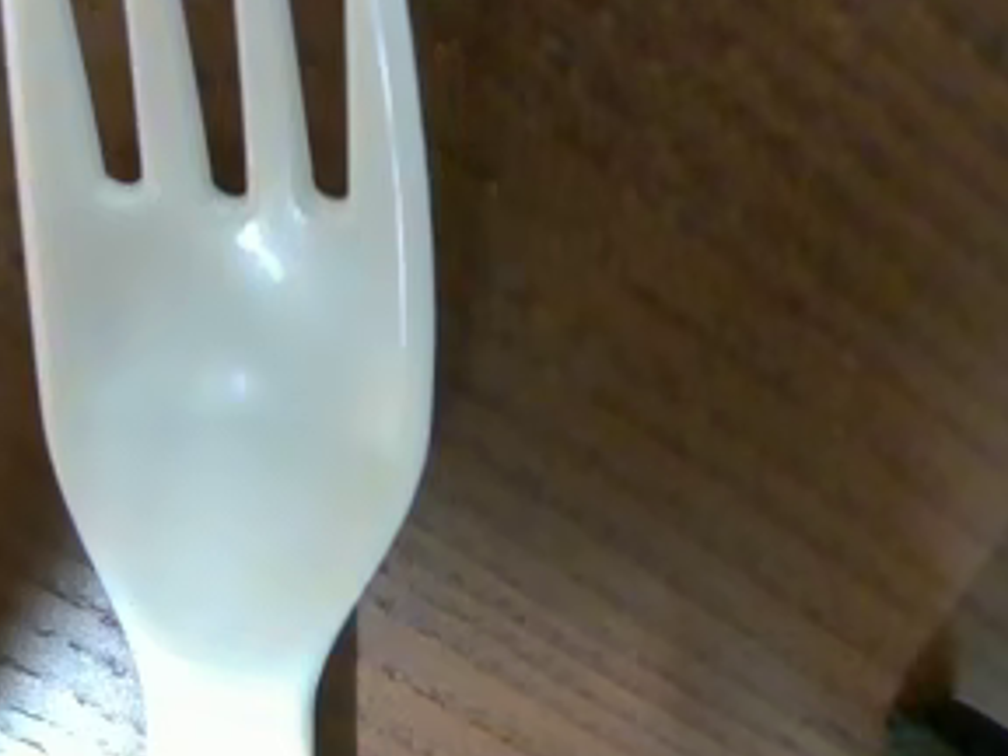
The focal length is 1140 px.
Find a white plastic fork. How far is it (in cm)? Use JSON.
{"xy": [229, 309], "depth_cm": 7.6}
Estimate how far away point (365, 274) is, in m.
0.074
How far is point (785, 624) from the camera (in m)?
0.090
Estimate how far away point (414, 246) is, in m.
0.073
